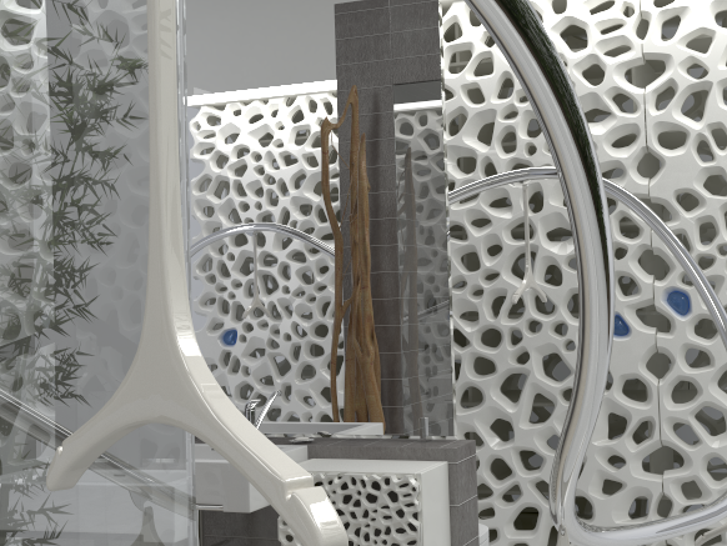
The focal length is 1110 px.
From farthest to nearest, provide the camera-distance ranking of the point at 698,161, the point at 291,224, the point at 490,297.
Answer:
the point at 490,297
the point at 698,161
the point at 291,224

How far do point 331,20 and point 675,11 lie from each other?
2.48m

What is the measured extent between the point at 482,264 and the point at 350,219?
2.26 m

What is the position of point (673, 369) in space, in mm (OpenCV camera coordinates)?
(1571, 487, 5559)

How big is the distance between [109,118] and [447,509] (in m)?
2.00

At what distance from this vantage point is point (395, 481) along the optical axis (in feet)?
10.9

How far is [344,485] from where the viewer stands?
3686mm

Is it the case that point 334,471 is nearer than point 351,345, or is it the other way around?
point 334,471

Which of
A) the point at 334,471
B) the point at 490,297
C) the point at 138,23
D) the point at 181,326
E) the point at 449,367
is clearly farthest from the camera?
the point at 490,297

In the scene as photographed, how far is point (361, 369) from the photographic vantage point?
380 centimetres

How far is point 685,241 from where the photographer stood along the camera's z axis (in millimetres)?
6642

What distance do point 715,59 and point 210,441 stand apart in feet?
17.0

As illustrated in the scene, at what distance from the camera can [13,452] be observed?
1714 millimetres

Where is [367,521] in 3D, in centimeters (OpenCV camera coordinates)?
(1, 74, 336)

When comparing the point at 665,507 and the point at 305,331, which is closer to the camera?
the point at 305,331

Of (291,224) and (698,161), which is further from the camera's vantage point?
(698,161)

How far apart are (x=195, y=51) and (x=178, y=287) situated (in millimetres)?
3370

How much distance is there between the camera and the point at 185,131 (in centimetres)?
217

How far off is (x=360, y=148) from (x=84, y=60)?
1.97m

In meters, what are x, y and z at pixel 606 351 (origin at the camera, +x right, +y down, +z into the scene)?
(0.42, 0.14, 1.91)

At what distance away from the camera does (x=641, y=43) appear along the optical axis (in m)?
5.64

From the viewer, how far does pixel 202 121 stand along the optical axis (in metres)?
4.07

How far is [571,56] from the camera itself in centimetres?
579
